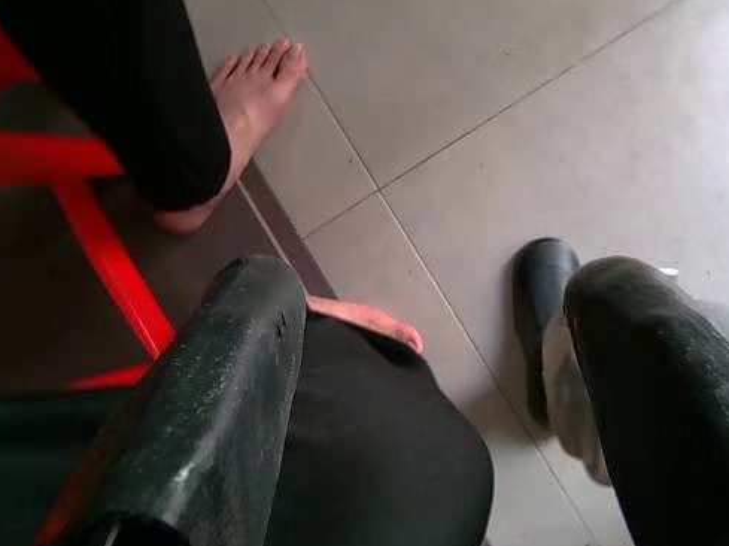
What's the as-the-crow-flies distance from the surface at (600, 135) to the red stool seen at (93, 242)? 50.9 centimeters
the surface at (216, 0) vs the red stool seen at (93, 242), which is further away the surface at (216, 0)
What distance is the surface at (567, 115) from the camera at? 63.1 centimeters
Tell me the distance between the camera and the surface at (225, 334). 7.3 centimeters
Is the surface at (698, 382) less than 20 centimeters from the camera? yes
